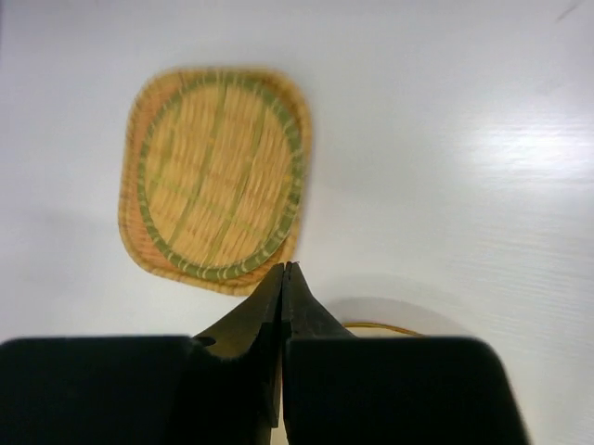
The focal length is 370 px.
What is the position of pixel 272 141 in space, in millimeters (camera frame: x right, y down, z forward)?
(-22, -69, 301)

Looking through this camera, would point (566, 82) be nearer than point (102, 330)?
Yes

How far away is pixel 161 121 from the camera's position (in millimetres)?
347

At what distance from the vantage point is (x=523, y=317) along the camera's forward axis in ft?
0.820

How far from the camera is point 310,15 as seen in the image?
1.025 ft

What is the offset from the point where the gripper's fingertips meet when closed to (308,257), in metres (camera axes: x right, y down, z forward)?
(0.013, 0.008, 0.159)

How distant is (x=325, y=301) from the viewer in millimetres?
303

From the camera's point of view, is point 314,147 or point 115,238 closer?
point 314,147

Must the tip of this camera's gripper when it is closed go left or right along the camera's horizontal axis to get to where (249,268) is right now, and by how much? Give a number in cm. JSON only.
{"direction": "left", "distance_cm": 3.6}

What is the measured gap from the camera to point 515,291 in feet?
0.827

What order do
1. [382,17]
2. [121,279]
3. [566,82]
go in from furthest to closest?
[121,279], [382,17], [566,82]

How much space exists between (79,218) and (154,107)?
166 millimetres

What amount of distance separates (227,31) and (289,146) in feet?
0.470

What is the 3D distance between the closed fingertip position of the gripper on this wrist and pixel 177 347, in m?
0.116

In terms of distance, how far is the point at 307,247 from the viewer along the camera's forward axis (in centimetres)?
30.9

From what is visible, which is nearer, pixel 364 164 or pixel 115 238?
pixel 364 164

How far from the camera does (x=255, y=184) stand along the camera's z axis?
310 mm

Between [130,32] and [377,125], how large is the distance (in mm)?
292

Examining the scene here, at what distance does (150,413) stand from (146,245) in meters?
0.355

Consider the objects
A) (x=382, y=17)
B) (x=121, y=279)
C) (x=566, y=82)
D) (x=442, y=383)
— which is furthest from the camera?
(x=121, y=279)

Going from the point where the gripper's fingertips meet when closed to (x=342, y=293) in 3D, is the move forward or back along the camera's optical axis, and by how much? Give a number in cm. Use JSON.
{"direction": "forward", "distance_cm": 14.8}

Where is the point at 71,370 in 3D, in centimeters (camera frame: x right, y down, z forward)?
(-2.0, 1.3, 3.2)

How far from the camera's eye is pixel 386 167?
286mm

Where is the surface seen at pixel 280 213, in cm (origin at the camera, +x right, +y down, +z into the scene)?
(-1.5, -0.9, 29.7)

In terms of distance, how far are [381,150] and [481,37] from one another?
10.5 cm

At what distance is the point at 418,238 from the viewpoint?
10.90 inches

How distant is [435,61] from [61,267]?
44.3 centimetres
